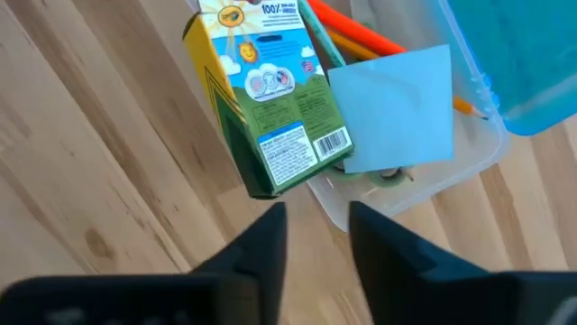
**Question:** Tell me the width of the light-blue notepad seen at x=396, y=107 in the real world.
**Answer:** 6.7 cm.

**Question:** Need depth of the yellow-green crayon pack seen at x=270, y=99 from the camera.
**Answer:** 15.6 cm.

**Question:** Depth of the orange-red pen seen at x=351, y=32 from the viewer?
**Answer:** 19.9 cm.

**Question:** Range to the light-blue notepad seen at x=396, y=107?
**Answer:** 18.5 cm.

